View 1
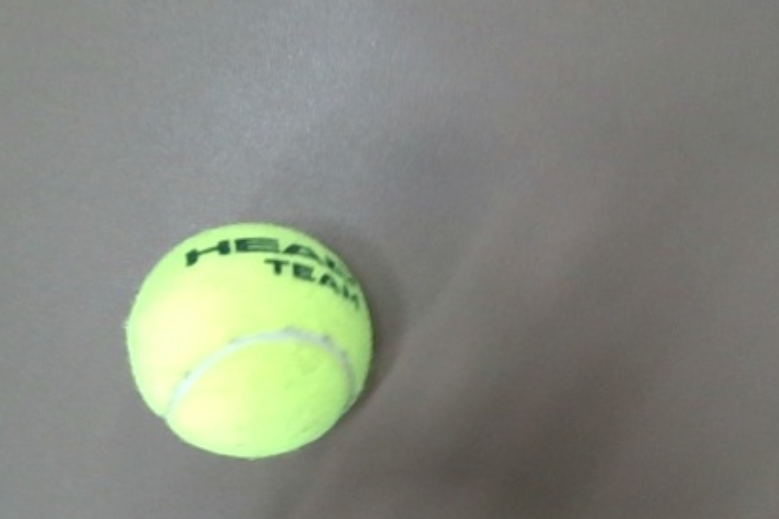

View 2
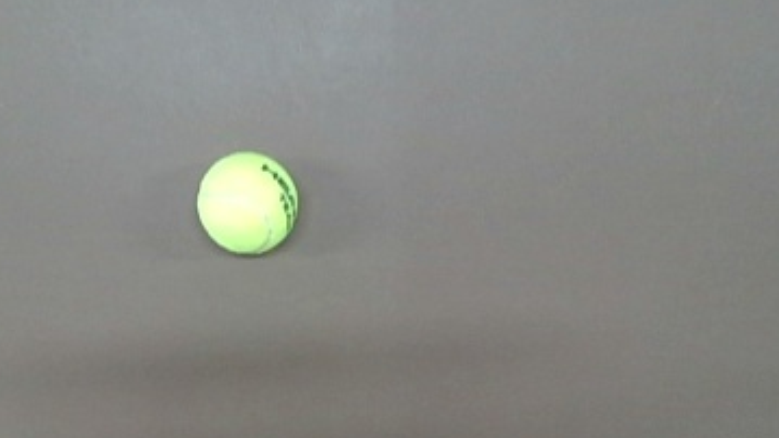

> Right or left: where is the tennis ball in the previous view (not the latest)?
left
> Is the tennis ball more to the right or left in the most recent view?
left
